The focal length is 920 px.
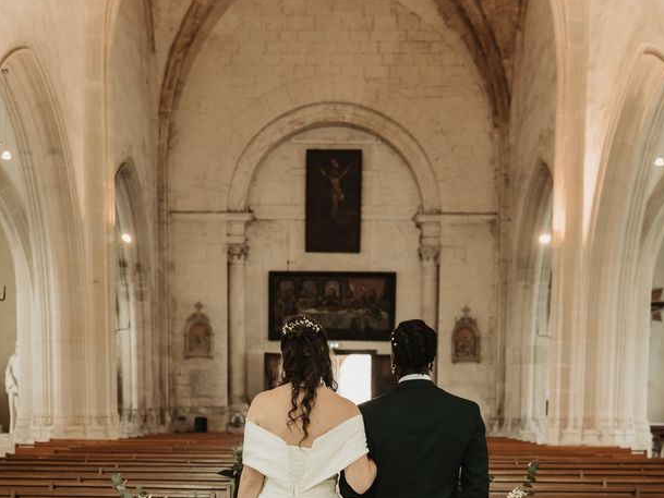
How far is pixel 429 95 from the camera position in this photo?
21.2 meters

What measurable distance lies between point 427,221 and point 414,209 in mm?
610

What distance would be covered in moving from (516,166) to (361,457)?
17287mm

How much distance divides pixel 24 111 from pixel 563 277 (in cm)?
809

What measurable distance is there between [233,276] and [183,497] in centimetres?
1428

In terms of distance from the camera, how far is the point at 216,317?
20.9 meters

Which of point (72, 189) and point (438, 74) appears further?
point (438, 74)

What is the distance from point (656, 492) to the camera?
7213mm

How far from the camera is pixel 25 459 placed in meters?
9.42

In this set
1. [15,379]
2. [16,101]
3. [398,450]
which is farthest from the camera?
[15,379]

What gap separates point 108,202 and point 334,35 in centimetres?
890

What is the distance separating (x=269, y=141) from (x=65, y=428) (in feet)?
30.9

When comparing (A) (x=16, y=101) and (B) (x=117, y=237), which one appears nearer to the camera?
(A) (x=16, y=101)

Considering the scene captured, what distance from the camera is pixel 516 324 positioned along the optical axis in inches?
788

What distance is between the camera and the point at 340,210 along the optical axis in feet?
70.5

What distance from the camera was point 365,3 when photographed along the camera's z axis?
21271 mm

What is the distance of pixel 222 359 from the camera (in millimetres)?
20851

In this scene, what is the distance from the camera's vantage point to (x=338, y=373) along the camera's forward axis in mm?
21014

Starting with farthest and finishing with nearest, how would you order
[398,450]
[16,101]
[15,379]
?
[15,379] → [16,101] → [398,450]

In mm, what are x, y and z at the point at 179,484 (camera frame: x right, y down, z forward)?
(-1238, 1910, 7476)

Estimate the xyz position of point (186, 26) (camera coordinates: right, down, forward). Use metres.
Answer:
(-3.20, -4.91, 20.35)

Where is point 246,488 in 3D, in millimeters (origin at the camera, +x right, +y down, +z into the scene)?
(-343, 967, 3717)
